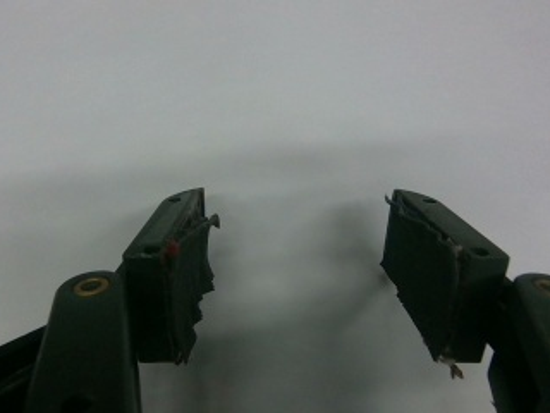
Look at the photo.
Please tell me the depth of the point at [157, 331] as seen from the camera.
Approximately 7.4 cm.
How far away from the viewer does the point at [471, 296] sit?
Approximately 6.9 cm.
Say the depth of the point at [545, 69].
Approximately 15.2 cm.
What's the length of the vector from the point at [471, 296] to the point at [109, 221]?
Approximately 10.1 cm.
camera to the point at [286, 57] distance pls
Approximately 14.8 cm.
What is the depth value of the point at [291, 212]?
Approximately 12.0 cm.
